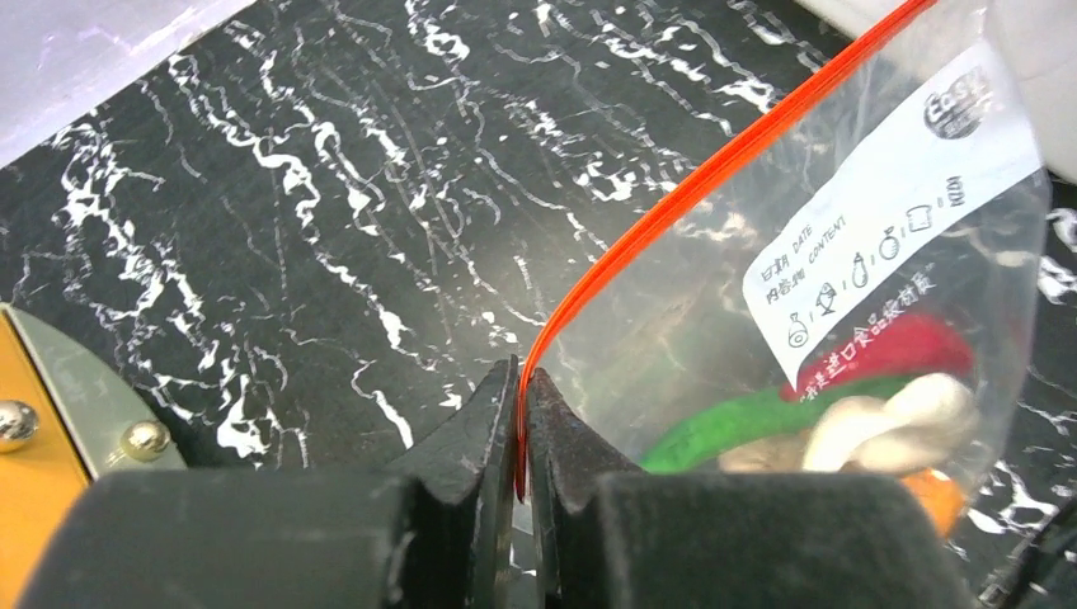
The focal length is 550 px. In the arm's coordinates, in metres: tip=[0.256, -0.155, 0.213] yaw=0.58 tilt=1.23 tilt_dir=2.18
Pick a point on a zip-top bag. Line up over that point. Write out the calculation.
Zip-top bag: pixel (836, 387)
Going straight down, the gripper lands at: (554, 453)
Offset right in the image ~ 0.118 m
Offset up in the image ~ 0.012 m
Image right, in the arm's axes = (cos(yaw), sin(yaw)) = (cos(0.58), sin(0.58)) = (0.836, 0.548)
Image up, in the arm's axes = (-sin(yaw), cos(yaw)) = (-0.548, 0.836)
Move = offset right * image right + offset up * image up = 0.118 * (0.836, 0.548) + 0.012 * (-0.548, 0.836) = (0.092, 0.075) m
Target = tip + move = (0.256, -0.155) + (0.092, 0.075) = (0.348, -0.080) m
Distance to move = sqrt(0.092**2 + 0.075**2) = 0.119 m
Lined up before moving (within 0.02 m)? 0.119 >= 0.02, so no
